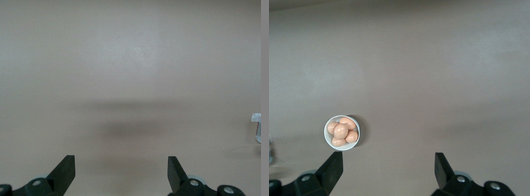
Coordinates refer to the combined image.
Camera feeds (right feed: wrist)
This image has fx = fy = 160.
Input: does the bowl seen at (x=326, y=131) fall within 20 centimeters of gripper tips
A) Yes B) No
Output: B
